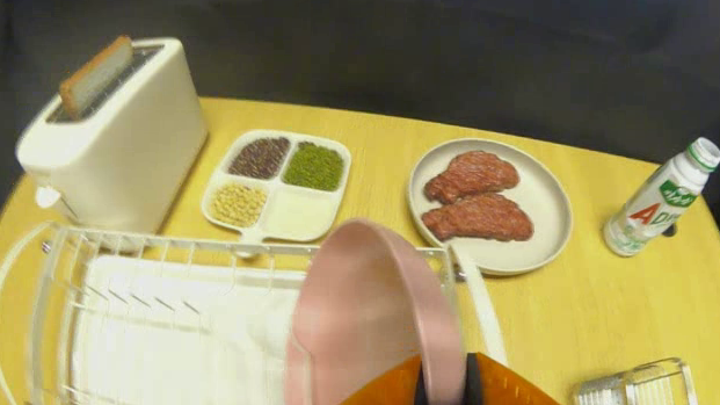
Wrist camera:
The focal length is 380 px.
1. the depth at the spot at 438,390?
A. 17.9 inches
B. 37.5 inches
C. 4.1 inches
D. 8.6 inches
C
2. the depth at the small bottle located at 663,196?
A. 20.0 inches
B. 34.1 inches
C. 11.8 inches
C
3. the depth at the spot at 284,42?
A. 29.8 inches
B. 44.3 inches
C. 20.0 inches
C
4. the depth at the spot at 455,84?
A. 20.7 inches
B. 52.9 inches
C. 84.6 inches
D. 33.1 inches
A
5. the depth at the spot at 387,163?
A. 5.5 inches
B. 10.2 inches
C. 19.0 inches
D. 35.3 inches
C
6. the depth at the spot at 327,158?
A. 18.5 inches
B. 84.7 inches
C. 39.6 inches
A
